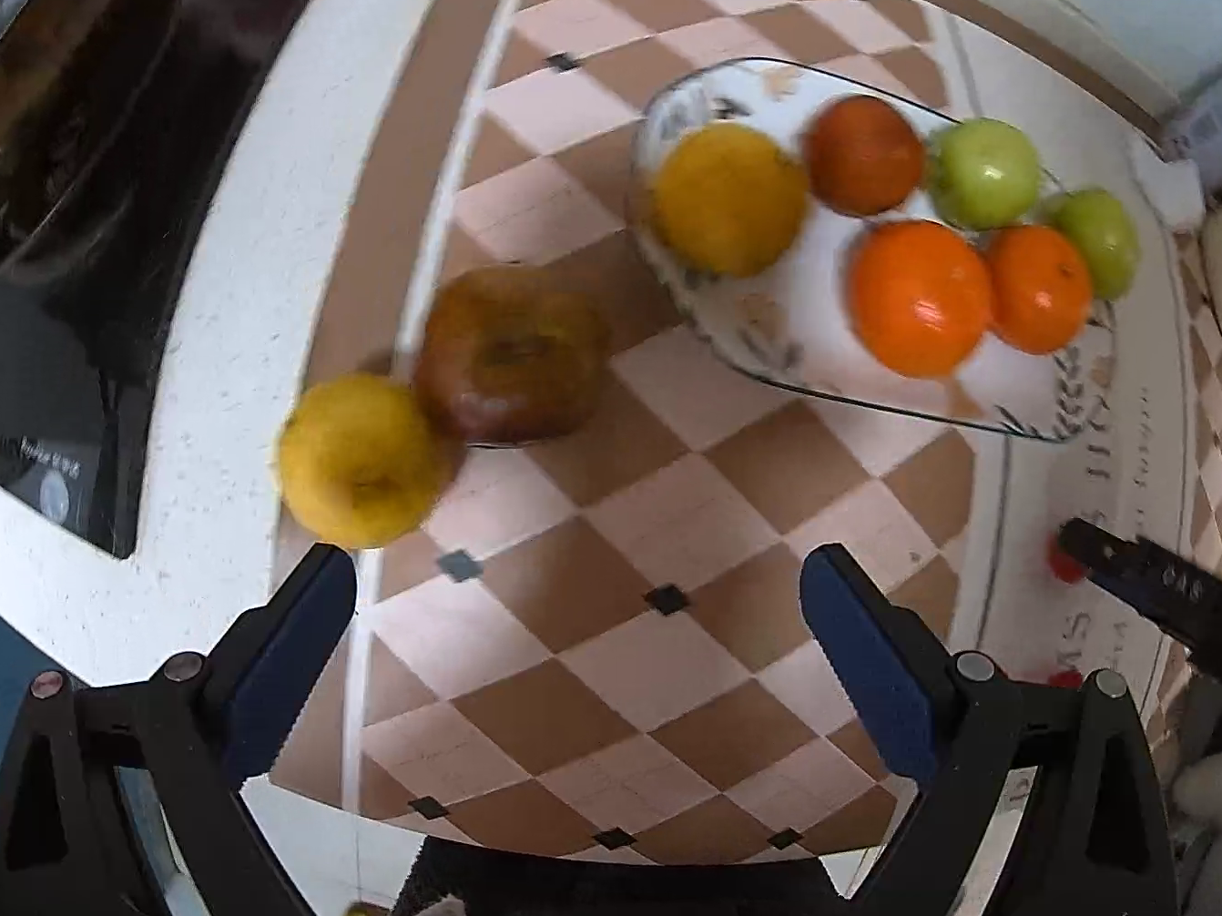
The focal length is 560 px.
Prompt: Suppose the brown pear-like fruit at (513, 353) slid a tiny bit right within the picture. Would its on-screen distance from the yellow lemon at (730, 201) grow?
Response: no

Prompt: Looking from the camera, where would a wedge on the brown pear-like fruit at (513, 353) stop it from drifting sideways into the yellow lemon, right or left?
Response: right

